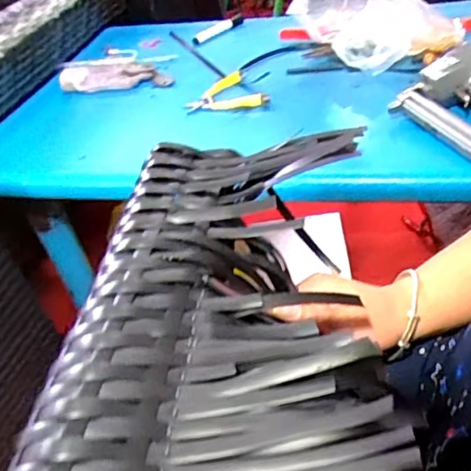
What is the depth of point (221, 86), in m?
0.834
